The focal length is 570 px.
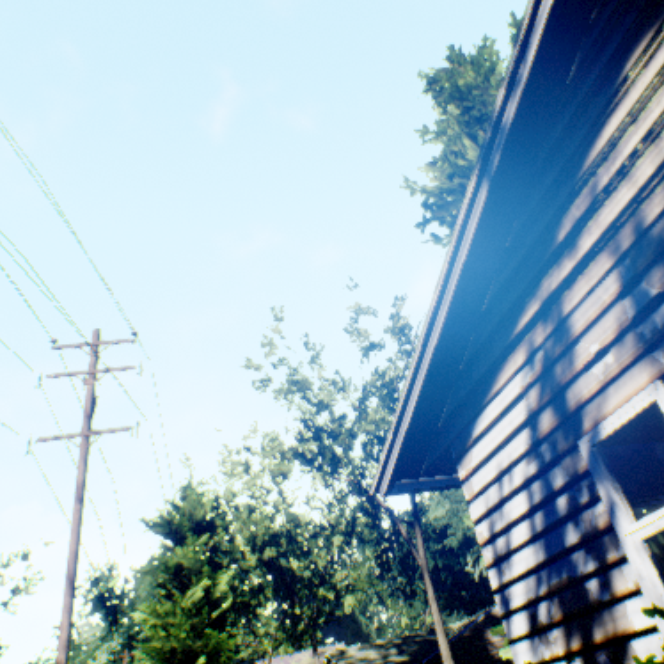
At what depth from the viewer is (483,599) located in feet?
171

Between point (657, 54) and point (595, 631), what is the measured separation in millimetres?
4525

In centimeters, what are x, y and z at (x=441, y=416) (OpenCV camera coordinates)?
(140, 103, 705)

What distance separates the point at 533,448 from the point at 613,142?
2842 mm

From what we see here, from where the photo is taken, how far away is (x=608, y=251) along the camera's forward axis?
4342 mm

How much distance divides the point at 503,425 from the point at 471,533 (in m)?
48.1

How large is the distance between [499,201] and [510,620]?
4.14m

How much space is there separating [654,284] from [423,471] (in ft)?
14.3

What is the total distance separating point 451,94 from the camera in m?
16.6

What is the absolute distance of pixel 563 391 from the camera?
16.0 ft

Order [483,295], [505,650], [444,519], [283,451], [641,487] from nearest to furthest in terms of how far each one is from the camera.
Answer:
[483,295] → [641,487] → [505,650] → [283,451] → [444,519]

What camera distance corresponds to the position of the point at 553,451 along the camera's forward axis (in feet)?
16.5

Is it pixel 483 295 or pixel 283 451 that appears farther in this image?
pixel 283 451

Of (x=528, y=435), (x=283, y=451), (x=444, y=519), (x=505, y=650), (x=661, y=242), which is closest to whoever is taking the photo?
(x=661, y=242)

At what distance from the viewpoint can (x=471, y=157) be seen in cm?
1446

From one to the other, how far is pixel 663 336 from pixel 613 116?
72.0 inches

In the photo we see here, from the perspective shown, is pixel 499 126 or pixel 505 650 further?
pixel 505 650

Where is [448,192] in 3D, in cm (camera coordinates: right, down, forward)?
(330, -389, 1526)

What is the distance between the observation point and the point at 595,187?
176 inches

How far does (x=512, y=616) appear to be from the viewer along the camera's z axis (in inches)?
222

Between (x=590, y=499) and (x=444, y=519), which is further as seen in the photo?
(x=444, y=519)

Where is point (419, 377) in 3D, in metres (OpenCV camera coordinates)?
(1.04, 0.50, 6.48)

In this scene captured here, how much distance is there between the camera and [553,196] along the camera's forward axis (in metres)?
4.98
